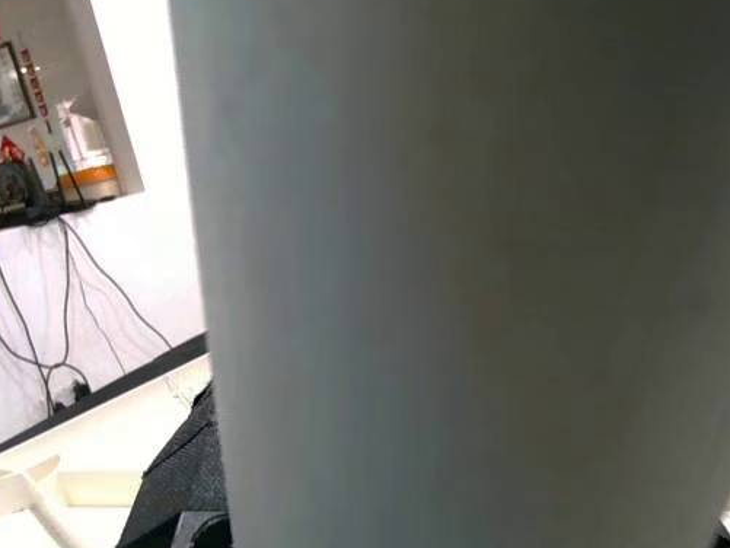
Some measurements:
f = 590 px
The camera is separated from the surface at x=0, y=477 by forty centimetres.
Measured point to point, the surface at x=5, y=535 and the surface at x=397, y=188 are forty-three centimetres apart.
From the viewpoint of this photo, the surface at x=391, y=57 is four centimetres away.
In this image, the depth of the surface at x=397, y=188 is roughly four centimetres.
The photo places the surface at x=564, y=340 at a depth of four centimetres.
